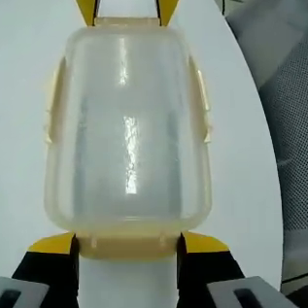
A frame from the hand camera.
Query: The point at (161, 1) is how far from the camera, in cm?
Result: 14.1 cm.
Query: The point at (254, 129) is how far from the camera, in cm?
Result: 25.9 cm.
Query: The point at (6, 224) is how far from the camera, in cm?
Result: 18.1 cm.
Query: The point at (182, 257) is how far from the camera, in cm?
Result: 9.2 cm.
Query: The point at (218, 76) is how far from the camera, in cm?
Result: 27.6 cm.
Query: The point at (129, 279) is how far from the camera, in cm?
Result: 18.8 cm.
